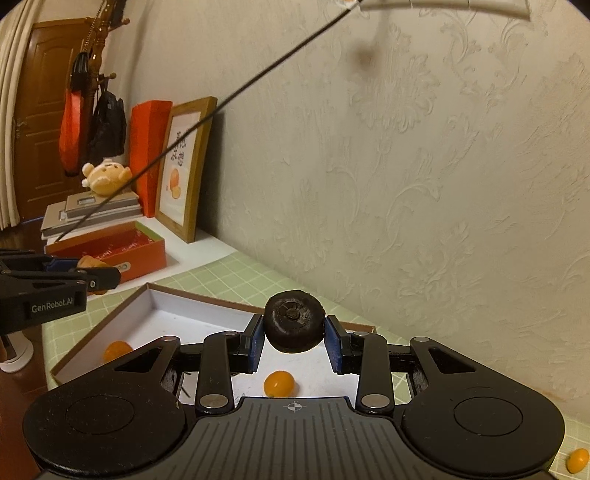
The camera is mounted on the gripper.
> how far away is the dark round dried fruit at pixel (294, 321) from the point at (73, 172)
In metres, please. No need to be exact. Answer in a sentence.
The distance from the point at (73, 172) to the dark round dried fruit at pixel (294, 321) is 1.38 metres.
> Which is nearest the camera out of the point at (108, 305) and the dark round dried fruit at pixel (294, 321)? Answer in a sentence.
In this photo, of the point at (108, 305) and the dark round dried fruit at pixel (294, 321), the one closer to the camera is the dark round dried fruit at pixel (294, 321).
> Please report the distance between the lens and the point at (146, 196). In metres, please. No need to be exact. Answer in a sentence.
Seen from the camera, the point at (146, 196) lies at a depth of 0.76 metres.
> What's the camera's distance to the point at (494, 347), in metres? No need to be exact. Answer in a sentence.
From the lens, the point at (494, 347) is about 0.29 metres away.
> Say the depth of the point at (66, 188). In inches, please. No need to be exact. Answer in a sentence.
The point at (66, 188) is at a depth of 46 inches.
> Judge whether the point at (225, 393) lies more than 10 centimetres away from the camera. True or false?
False.
